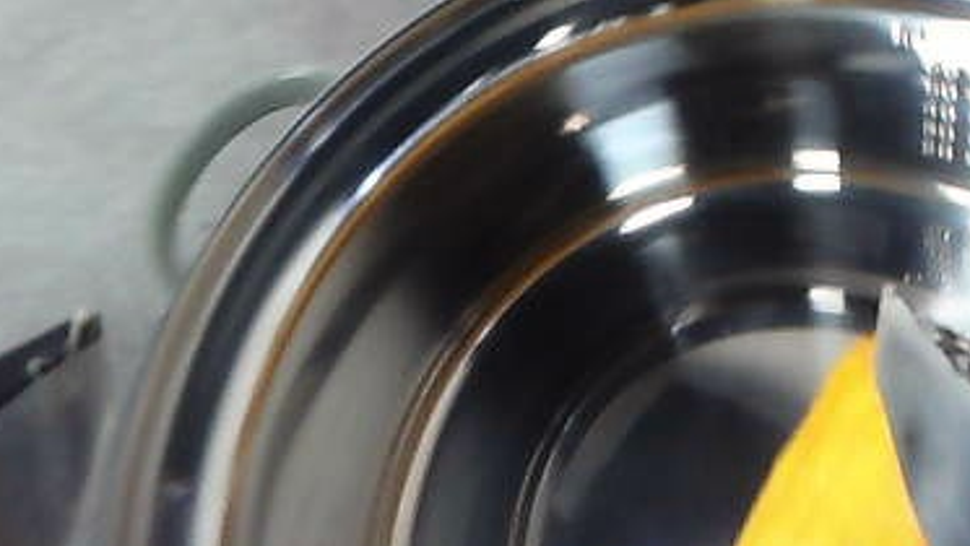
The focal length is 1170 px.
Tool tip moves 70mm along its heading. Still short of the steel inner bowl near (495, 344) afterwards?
Yes.

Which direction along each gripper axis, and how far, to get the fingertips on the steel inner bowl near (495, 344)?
Left: 1mm, down: 91mm, forward: 145mm.

